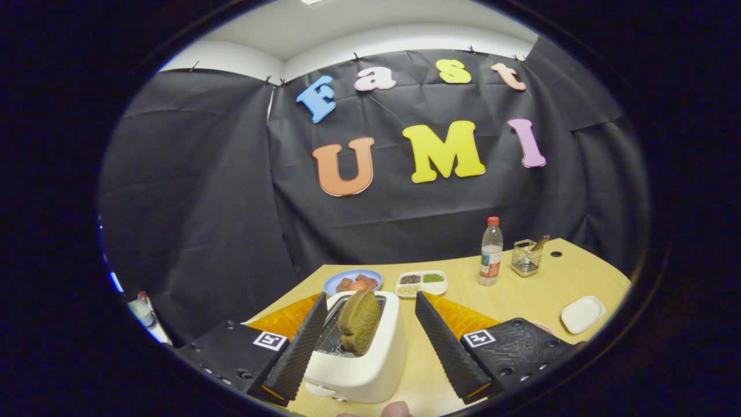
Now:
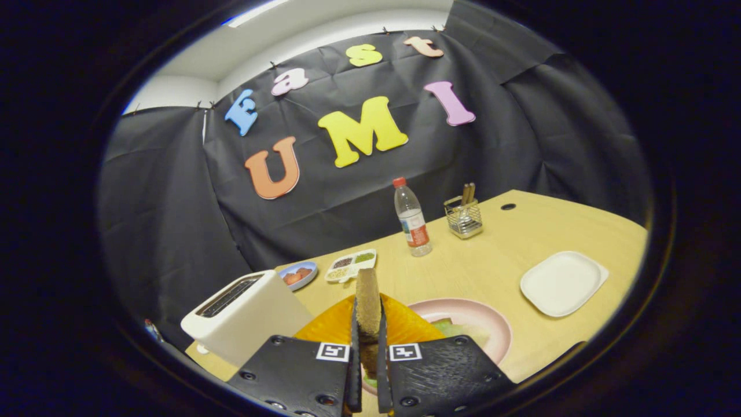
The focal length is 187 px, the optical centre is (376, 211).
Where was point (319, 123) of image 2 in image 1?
[404, 132]
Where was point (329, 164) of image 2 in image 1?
[404, 176]
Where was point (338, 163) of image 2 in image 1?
[415, 178]
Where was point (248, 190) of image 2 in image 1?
[310, 180]
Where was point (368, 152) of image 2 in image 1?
[446, 174]
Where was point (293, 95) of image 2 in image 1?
[378, 95]
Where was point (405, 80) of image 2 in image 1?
[490, 108]
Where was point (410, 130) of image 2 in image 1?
[488, 161]
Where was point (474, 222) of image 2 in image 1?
[532, 264]
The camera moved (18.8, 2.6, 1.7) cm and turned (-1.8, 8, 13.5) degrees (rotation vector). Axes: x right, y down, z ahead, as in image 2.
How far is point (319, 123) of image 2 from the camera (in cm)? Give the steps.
Match in image 1: (404, 132)
Lens distortion: too large to triangulate
Depth: about 76.4 cm
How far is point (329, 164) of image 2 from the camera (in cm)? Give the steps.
Match in image 1: (404, 176)
Lens distortion: too large to triangulate
Depth: about 79.8 cm
